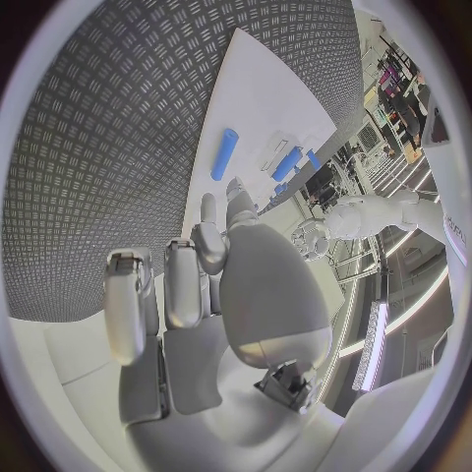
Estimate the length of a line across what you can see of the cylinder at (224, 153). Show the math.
Actual span ≈ 4.9 cm
Edges: (215, 180), (232, 130)
Span in the image = √((232 - 215)² + (180 - 130)²) = 53 px
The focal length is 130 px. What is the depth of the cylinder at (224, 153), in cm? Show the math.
Distance from the camera = focal length × actual span / span in the image = 130 × 4.9 / 53 = 12.0 cm
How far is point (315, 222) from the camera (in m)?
0.378
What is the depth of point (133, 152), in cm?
7.9
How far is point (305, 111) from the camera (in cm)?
14.2
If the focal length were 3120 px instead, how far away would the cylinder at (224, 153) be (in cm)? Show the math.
Distance from the camera = focal length × actual span / span in the image = 3120 × 4.9 / 53 = 288.5 cm
